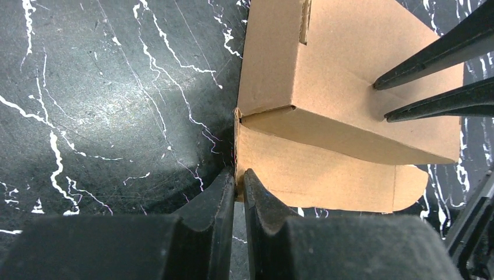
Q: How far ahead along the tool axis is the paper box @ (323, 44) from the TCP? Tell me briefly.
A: About 36 mm, forward only.
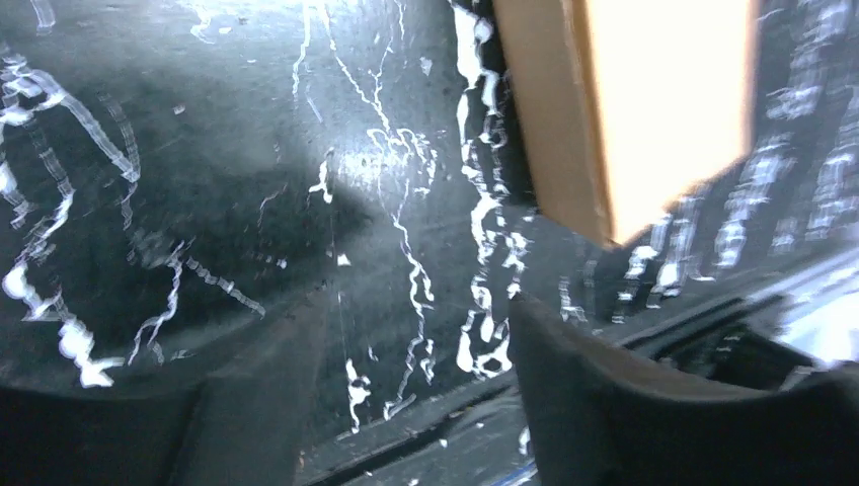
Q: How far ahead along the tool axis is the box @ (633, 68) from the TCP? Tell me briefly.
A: About 70 mm, forward only.
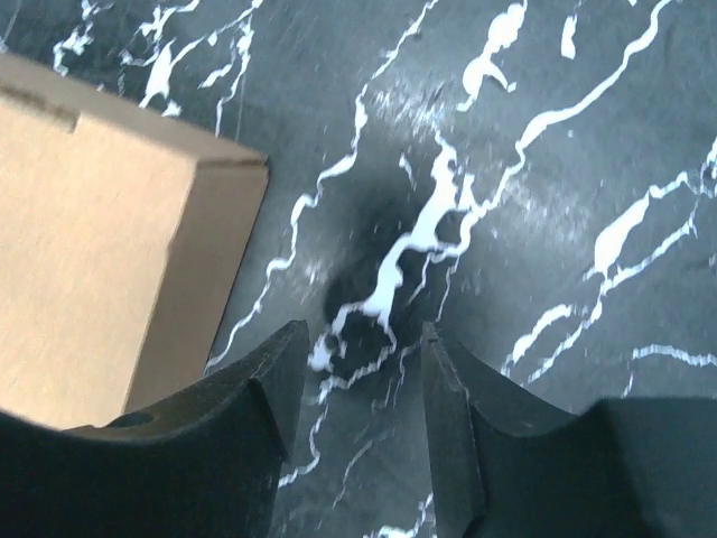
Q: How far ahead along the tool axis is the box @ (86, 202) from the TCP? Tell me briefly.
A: About 7 mm, forward only.
